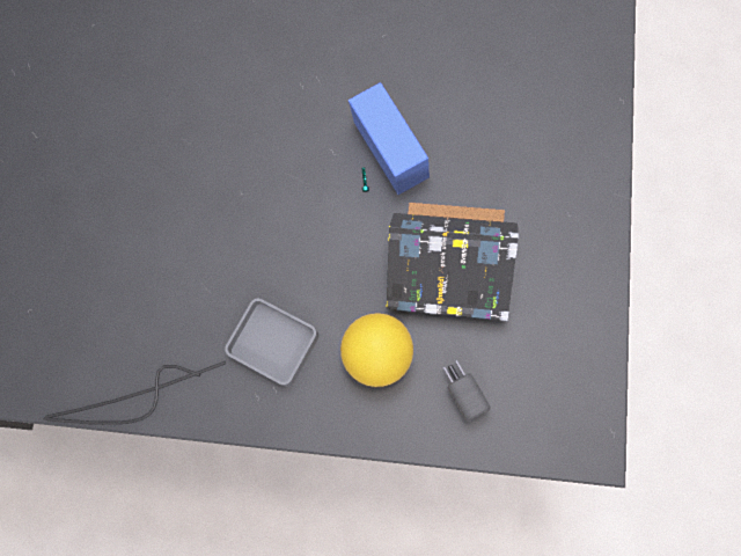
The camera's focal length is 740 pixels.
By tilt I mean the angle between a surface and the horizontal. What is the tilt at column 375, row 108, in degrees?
0
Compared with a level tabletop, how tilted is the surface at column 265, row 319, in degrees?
0
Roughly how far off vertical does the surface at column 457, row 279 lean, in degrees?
47
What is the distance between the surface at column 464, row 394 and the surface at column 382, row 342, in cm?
9.1
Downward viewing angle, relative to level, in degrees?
74
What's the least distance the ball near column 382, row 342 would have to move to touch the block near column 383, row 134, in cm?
13.2
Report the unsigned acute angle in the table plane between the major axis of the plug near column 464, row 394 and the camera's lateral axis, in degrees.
62
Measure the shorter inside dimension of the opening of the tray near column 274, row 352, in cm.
5.8
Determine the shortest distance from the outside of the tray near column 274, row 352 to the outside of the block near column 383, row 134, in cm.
16.0
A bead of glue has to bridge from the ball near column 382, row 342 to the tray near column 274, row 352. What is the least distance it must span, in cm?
3.2
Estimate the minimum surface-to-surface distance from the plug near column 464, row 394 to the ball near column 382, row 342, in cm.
3.0
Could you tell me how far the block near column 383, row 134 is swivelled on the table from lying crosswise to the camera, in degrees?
61
